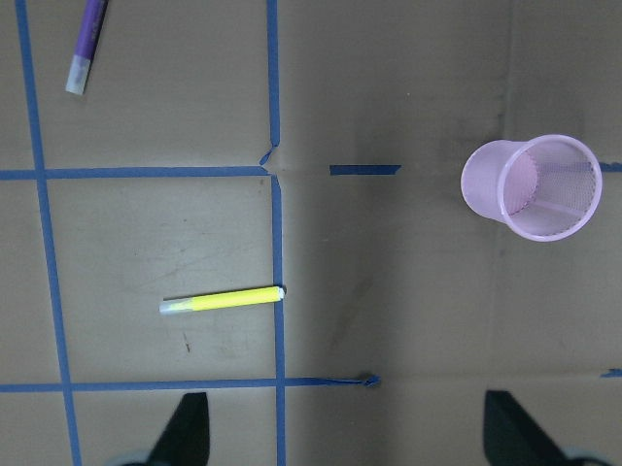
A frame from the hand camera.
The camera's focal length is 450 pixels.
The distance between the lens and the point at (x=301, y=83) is 17.7 inches.
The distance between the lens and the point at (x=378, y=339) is 19.9 inches.
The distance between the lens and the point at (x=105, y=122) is 17.8 inches.
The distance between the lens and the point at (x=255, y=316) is 19.5 inches.
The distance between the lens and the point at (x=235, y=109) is 17.8 inches.
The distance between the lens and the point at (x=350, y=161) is 18.4 inches.
